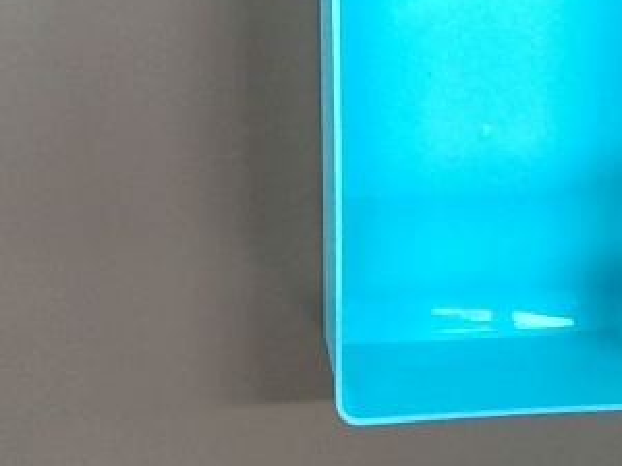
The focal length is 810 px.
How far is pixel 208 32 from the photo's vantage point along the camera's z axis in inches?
20.42

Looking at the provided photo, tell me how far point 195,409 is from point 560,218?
291 millimetres

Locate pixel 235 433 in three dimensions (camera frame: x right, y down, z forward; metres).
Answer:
(-0.056, 0.147, 0.591)

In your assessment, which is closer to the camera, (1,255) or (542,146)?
(1,255)

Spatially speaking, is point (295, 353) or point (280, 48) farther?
point (295, 353)

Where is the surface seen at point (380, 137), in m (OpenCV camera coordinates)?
(0.045, -0.065, 0.552)

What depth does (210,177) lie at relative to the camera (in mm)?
542

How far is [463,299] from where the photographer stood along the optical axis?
0.589 m

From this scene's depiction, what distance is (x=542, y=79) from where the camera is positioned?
0.558 m

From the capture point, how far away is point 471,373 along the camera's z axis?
54.1cm

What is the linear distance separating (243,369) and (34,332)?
5.98 inches

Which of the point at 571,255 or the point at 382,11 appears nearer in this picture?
the point at 382,11

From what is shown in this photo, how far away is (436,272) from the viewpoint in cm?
58.2

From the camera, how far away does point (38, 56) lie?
0.506 metres

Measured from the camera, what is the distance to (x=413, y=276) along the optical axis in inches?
22.84

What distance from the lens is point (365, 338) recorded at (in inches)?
23.10

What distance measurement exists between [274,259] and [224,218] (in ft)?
0.150

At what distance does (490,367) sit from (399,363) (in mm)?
59

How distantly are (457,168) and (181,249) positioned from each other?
0.646 feet

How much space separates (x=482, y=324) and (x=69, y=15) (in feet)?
1.173

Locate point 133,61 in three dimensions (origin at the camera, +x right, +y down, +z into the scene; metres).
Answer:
(-0.117, -0.113, 0.516)
